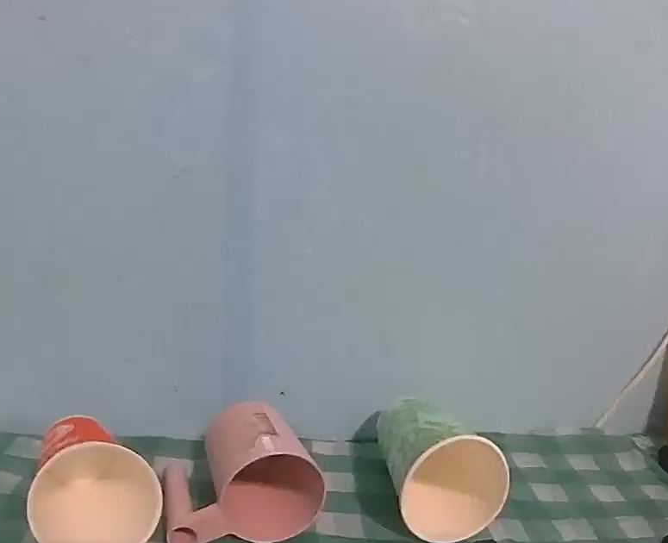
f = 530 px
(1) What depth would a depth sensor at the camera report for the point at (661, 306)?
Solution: 55.4 cm from the camera.
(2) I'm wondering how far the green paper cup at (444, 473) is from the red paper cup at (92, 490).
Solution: Around 27.2 cm, point to point.
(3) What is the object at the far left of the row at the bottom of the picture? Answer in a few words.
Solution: A red paper cup
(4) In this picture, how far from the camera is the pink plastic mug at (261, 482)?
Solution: 37.0 cm from the camera.
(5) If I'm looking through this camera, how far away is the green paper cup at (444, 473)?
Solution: It's 39.9 cm away.
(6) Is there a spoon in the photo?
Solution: No, there is no spoon in view.
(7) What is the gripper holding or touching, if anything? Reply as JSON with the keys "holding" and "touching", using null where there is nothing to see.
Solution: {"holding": null, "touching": null}
